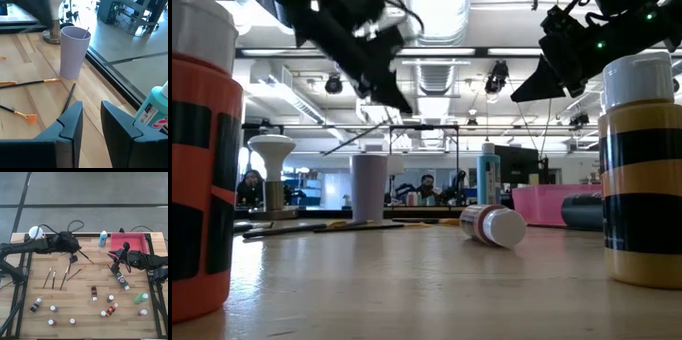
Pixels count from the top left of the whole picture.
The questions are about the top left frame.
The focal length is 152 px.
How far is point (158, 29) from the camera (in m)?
3.849
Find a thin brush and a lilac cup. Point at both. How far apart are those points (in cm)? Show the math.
Thin brush: pixel (68, 97), depth ≈ 38.2 cm
Lilac cup: pixel (73, 52), depth ≈ 38.2 cm
Difference across the image ≈ 11.3 cm
Depth difference = 38.2 - 38.2 = 0.0 cm
Distance = √(difference across the image² + depth difference²) = √(11.3² + 0.0²) = 11.3 cm
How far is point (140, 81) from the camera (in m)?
1.990
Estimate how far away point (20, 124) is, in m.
0.306
